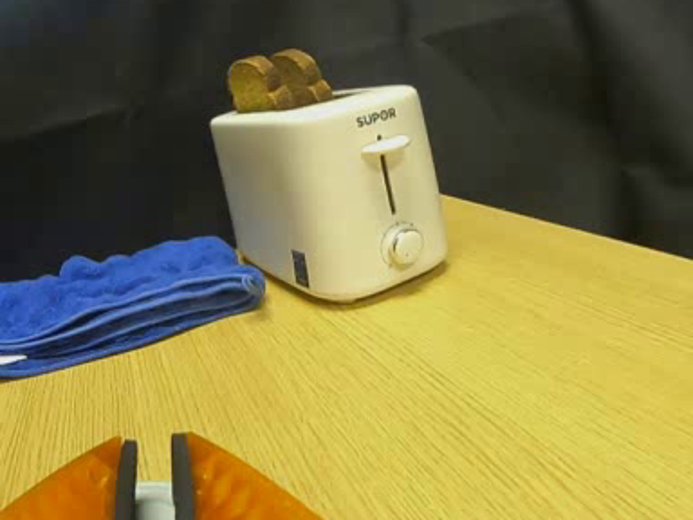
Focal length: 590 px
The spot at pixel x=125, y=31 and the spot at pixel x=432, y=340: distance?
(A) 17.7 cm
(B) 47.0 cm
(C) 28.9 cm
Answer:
(B) 47.0 cm
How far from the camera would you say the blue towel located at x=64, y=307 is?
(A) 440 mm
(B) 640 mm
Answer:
(A) 440 mm
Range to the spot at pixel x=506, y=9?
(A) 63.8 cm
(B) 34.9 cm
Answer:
(A) 63.8 cm
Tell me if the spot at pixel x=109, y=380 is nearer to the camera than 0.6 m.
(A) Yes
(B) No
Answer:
(A) Yes
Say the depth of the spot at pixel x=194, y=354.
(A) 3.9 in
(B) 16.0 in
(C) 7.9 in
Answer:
(B) 16.0 in
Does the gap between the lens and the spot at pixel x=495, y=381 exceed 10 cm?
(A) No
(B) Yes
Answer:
(B) Yes
